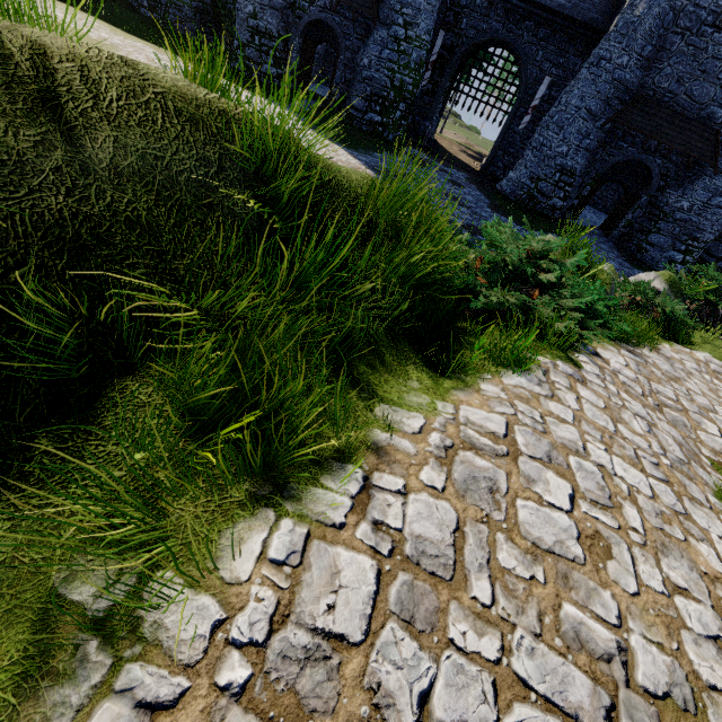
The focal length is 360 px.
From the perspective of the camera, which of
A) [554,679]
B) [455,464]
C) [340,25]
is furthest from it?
[340,25]

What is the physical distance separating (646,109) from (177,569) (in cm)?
2688

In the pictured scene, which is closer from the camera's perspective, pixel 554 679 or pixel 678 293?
pixel 554 679

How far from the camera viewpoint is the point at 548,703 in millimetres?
1540

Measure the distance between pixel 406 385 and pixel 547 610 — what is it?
1.69 meters

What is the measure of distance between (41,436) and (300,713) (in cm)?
167

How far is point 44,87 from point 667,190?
27.8 metres

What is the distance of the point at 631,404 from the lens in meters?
4.06

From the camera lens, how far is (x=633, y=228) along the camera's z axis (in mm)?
22031

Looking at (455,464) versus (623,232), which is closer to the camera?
(455,464)

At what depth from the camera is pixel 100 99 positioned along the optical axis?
2.40m

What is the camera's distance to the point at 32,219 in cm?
188

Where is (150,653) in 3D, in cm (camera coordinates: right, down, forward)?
(-77, 107, 132)

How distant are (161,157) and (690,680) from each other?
4363 millimetres

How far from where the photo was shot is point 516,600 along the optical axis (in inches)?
70.9

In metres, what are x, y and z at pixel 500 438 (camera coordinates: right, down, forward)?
(1.01, 0.56, 2.62)

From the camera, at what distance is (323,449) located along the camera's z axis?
2201 millimetres

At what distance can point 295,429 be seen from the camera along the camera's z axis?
2240mm

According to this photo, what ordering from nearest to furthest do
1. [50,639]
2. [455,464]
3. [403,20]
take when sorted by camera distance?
1. [50,639]
2. [455,464]
3. [403,20]

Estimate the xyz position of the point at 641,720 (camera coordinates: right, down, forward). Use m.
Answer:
(1.24, 1.60, 1.60)

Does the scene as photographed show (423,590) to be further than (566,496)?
No

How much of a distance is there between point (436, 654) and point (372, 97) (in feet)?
88.1

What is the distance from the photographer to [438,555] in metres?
1.83
